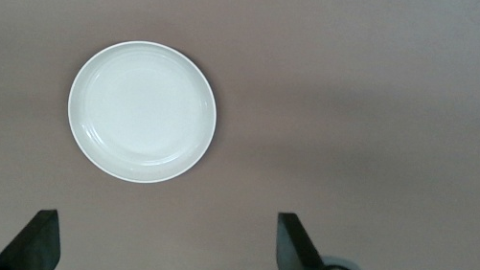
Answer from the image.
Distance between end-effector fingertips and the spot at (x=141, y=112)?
It's 14.1 in.
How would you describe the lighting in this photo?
Dim, soft and uneven
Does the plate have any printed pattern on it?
No, the plate is plain, with no printed pattern.
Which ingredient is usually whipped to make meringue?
Egg whites
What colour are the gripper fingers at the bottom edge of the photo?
The gripper fingers are very dark, close to black.
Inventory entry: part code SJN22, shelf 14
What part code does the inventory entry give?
SJN22
